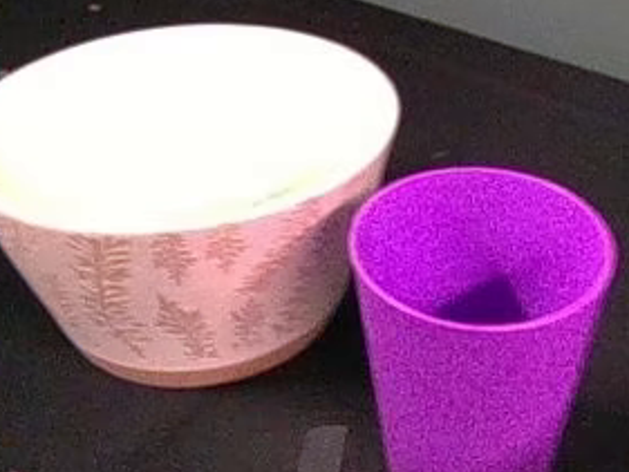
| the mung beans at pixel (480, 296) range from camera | 261 millimetres. |
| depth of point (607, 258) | 202 millimetres. |
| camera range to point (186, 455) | 277 millimetres. |
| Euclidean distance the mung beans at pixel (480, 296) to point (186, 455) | 97 millimetres. |
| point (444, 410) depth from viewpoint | 214 millimetres. |
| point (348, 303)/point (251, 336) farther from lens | Point (348, 303). |
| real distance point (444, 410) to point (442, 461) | 22 millimetres. |
